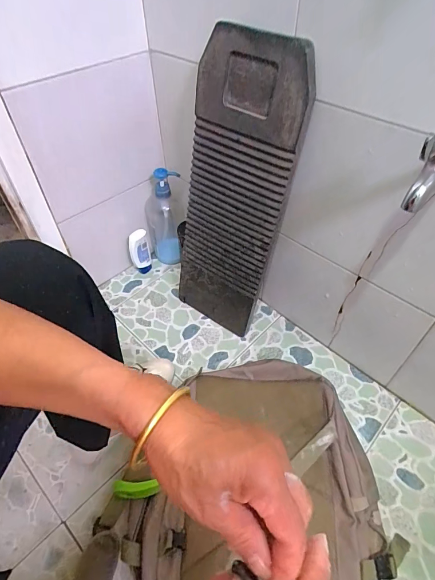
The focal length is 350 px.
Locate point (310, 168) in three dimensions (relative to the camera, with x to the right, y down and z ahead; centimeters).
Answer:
(14.5, -19.0, 55.1)

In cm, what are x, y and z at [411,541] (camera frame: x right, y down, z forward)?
(31.1, 40.3, 56.4)

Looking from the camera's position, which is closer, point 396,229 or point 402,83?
point 396,229

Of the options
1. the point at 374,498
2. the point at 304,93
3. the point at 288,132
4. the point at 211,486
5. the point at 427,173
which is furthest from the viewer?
the point at 374,498

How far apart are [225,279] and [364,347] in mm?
311

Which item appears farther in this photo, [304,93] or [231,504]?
[304,93]

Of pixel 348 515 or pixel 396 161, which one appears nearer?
pixel 396 161

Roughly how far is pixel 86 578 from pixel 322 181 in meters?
0.701

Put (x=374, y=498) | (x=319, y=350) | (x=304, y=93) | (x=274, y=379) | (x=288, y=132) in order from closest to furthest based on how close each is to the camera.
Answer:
(x=304, y=93) < (x=288, y=132) < (x=374, y=498) < (x=274, y=379) < (x=319, y=350)

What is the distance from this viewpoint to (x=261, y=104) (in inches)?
20.30

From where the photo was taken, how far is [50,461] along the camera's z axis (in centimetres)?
63.0

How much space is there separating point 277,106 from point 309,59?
6.9cm

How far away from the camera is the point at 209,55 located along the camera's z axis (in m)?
0.530

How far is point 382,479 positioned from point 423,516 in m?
0.076

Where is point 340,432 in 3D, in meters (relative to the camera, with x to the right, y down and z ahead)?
(0.205, 0.239, 0.589)

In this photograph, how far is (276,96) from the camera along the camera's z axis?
0.491 metres

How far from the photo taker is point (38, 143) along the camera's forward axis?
2.994ft

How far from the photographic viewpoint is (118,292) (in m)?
0.889

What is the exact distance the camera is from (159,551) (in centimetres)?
51.9

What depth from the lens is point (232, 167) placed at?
1.964 ft

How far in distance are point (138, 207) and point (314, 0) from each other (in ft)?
1.692

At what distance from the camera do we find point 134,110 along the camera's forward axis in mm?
835

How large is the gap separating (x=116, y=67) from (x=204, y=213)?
32.4 cm
